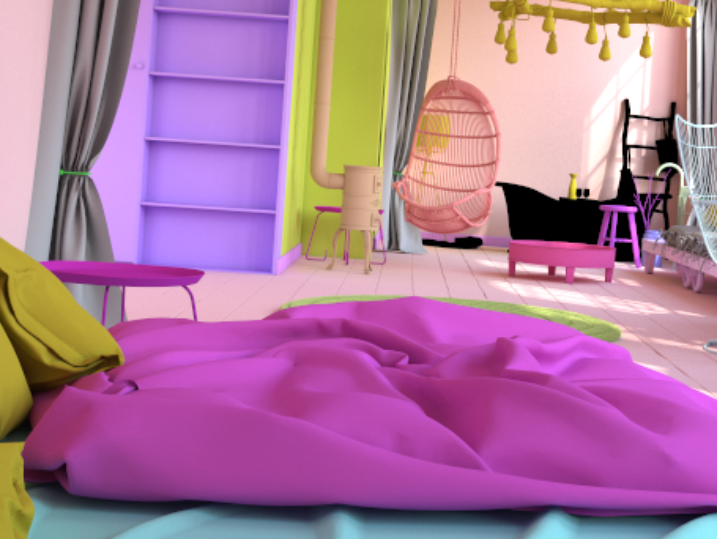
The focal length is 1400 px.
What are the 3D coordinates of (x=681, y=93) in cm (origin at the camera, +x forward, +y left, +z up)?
(1536, -362, 196)

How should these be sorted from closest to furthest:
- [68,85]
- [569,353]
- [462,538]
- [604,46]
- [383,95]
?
1. [462,538]
2. [569,353]
3. [68,85]
4. [604,46]
5. [383,95]

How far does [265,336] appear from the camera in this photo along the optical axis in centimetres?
366

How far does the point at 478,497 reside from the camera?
2.58 meters

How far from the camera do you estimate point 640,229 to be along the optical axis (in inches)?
562

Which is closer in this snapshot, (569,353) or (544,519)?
(544,519)

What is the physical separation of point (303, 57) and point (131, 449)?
29.2 ft

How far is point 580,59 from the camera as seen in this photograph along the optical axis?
15.4 metres

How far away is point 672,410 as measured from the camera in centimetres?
295

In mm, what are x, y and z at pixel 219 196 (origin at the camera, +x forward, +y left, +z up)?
(10397, 1018, 545)

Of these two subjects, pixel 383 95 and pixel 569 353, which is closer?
pixel 569 353

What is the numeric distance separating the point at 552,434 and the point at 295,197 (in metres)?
8.83

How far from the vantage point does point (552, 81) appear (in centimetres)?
1540

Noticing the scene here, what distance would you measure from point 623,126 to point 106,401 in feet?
43.8

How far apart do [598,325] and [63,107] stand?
342cm

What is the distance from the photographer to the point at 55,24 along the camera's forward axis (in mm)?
5490

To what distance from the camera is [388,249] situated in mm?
13518

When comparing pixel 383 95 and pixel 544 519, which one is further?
pixel 383 95

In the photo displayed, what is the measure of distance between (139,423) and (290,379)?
64 centimetres

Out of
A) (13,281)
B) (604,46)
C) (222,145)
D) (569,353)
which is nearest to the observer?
(13,281)

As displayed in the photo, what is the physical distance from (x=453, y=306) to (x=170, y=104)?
6.68 metres

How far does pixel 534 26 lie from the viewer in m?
15.4

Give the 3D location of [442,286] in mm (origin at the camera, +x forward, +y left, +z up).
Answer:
(10176, -610, -119)
